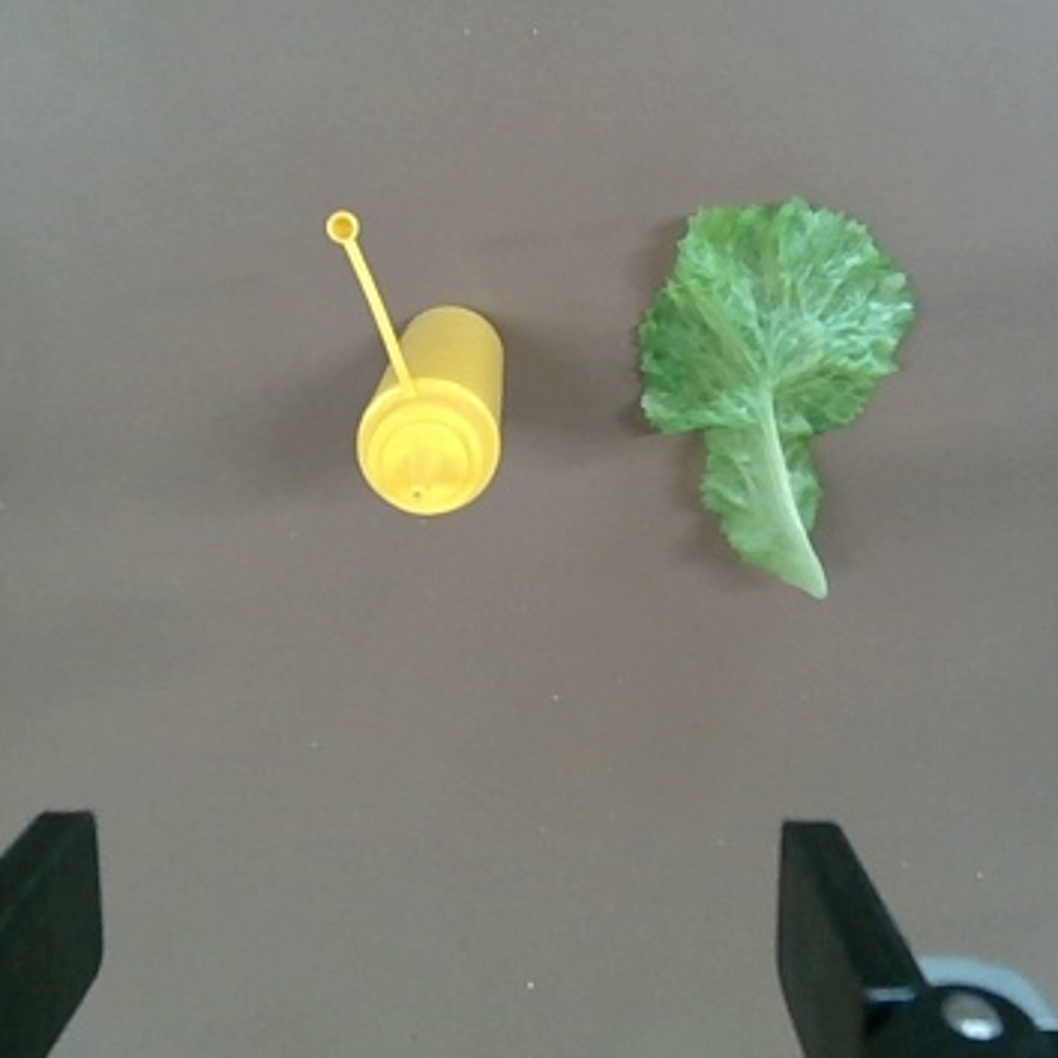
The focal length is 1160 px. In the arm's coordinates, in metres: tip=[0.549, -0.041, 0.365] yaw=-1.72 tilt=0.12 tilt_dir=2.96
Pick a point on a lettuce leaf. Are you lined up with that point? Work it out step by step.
Lettuce leaf: pixel (774, 328)
Where the gripper would land: (487, 448)
Offset right in the image: about 0.120 m
Offset up in the image: about 0.017 m
Image right, in the arm's axes = (cos(yaw), sin(yaw)) = (cos(-1.72), sin(-1.72)) = (-0.149, -0.989)
Image up, in the arm's axes = (-sin(yaw), cos(yaw)) = (0.989, -0.149)
Move = offset right * image right + offset up * image up = 0.120 * (-0.149, -0.989) + 0.017 * (0.989, -0.149) = (-0.001, -0.121) m
New position = tip + move = (0.549, -0.041) + (-0.001, -0.121) = (0.548, -0.162) m
Length of the move = sqrt((-0.001)^2 + (-0.121)^2) = 0.121 m
Lined up (within 0.02 m)? 0.121 >= 0.02, so no
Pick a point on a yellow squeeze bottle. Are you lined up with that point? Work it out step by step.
Yellow squeeze bottle: pixel (430, 427)
Where the gripper would land: (487, 448)
Offset right in the image: about -0.018 m
Offset up in the image: about 0.008 m
Image right, in the arm's axes = (cos(yaw), sin(yaw)) = (cos(-1.72), sin(-1.72)) = (-0.149, -0.989)
Image up, in the arm's axes = (-sin(yaw), cos(yaw)) = (0.989, -0.149)
Move = offset right * image right + offset up * image up = -0.018 * (-0.149, -0.989) + 0.008 * (0.989, -0.149) = (0.011, 0.017) m
New position = tip + move = (0.549, -0.041) + (0.011, 0.017) = (0.560, -0.024) m
Length of the move = sqrt(0.011^2 + 0.017^2) = 0.02025 m
Lined up (within 0.02 m)? 0.02025 >= 0.02, so no
